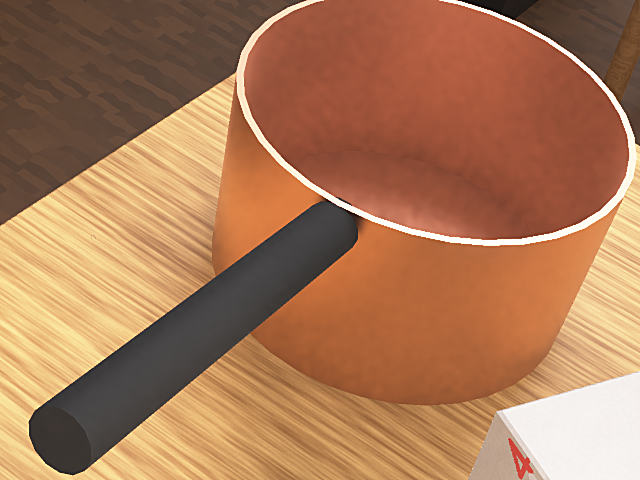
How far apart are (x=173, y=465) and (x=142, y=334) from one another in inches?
4.87

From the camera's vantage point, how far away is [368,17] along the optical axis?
63.9 centimetres

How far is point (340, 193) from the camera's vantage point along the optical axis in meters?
0.665

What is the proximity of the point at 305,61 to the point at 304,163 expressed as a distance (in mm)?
60

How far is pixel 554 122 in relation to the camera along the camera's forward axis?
0.640 m

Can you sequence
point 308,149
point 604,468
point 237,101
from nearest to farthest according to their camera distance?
point 604,468
point 237,101
point 308,149

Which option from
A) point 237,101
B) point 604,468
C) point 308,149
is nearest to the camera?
point 604,468

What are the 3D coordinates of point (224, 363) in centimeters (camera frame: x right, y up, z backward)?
(-4.0, -5.1, -57.7)

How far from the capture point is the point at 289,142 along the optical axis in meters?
0.668

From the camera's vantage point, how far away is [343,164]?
682mm

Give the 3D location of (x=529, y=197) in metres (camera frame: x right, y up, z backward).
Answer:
(0.101, 0.020, -0.667)

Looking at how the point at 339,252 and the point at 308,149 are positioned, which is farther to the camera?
the point at 308,149

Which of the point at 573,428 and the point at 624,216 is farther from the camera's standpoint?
the point at 624,216

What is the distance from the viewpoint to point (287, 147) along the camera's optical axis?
26.36 inches

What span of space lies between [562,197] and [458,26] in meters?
0.093

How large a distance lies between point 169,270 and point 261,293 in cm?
15.7

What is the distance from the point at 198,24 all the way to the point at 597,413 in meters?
1.706

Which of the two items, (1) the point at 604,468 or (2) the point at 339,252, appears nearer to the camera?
(1) the point at 604,468

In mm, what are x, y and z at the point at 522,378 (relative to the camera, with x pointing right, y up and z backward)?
(88, -60, -602)

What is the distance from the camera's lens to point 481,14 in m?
0.638

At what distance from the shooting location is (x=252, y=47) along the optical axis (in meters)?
0.582

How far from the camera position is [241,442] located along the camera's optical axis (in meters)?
0.548

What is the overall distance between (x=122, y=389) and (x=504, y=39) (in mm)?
311
